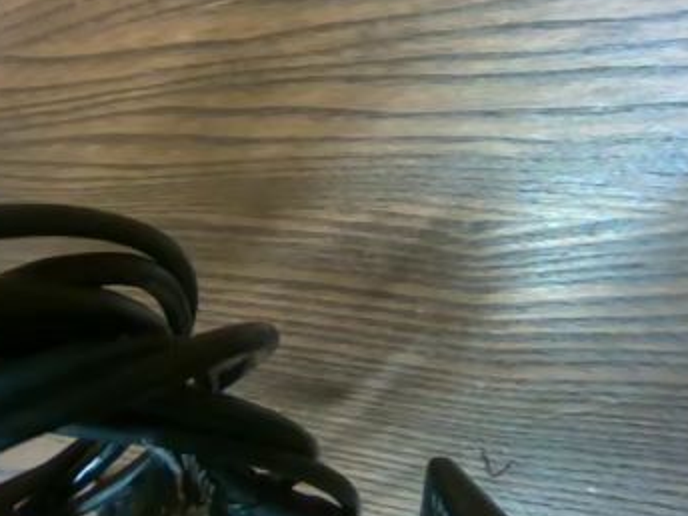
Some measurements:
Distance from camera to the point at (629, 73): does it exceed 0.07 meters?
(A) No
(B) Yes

(B) Yes

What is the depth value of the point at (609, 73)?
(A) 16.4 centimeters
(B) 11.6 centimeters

(A) 16.4 centimeters

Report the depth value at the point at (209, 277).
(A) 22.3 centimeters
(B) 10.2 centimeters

(A) 22.3 centimeters

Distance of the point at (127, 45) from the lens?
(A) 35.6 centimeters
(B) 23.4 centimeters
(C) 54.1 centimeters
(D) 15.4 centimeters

(B) 23.4 centimeters

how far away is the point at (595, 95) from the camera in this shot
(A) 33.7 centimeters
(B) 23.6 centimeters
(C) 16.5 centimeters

(C) 16.5 centimeters

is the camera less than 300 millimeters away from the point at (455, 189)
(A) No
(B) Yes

(B) Yes

